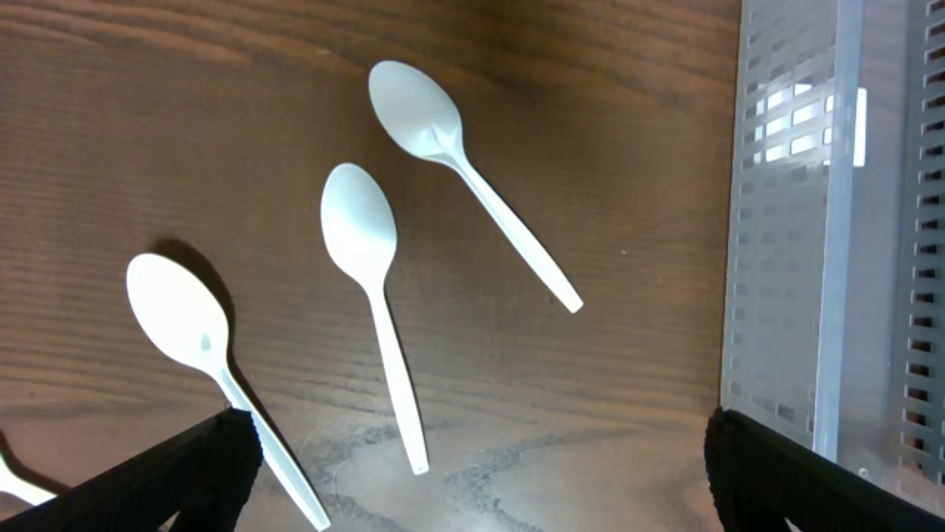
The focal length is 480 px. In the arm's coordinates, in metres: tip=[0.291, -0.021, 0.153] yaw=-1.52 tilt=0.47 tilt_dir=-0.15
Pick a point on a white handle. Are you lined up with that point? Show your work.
White handle: pixel (392, 356)
Where the gripper would land: (443, 332)
Error right in the picture ≈ -0.028 m
Error up in the picture ≈ -0.014 m
Picture right, in the arm's axes = (cos(yaw), sin(yaw)) = (cos(-1.52), sin(-1.52)) = (0.051, -0.999)
Picture up, in the arm's axes = (-sin(yaw), cos(yaw)) = (0.999, 0.051)
Move = error right × picture right + error up × picture up = -0.028 × (0.051, -0.999) + (-0.014) × (0.999, 0.051) = (-0.015, 0.027) m
Goal = tip + move = (0.291, -0.021) + (-0.015, 0.027) = (0.276, 0.006) m
Distance to move = √((-0.015)² + 0.027²) = 0.031 m
Lined up (within 0.02 m)? 0.031 ≥ 0.02, so no
